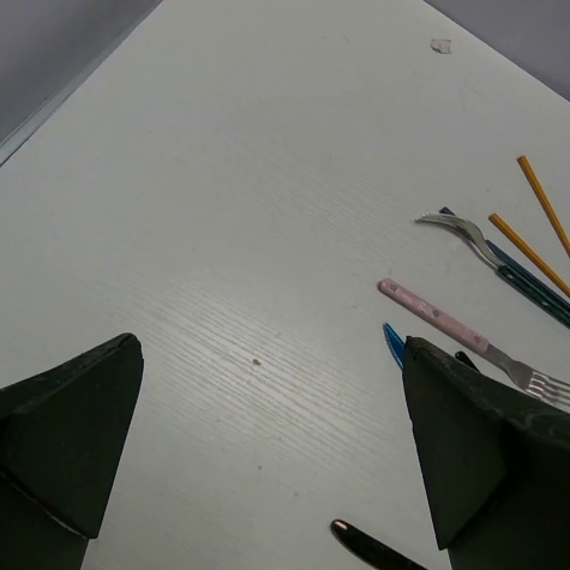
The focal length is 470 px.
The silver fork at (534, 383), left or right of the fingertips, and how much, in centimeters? right by 23.9 centimeters
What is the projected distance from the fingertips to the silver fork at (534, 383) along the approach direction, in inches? about 5.3 inches
